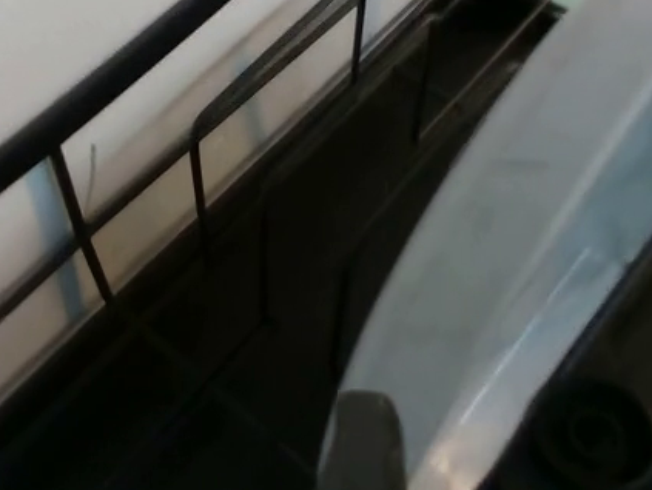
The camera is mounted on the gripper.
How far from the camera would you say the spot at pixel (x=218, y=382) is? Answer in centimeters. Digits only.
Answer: 33.5
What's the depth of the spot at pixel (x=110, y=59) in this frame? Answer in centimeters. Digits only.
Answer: 24.9
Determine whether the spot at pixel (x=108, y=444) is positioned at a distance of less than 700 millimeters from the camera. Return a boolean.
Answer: true
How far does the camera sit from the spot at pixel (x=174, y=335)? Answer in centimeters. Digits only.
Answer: 34.4
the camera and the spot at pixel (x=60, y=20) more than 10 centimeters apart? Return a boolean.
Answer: true
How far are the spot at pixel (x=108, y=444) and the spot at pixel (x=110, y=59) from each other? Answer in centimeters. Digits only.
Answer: 14.3
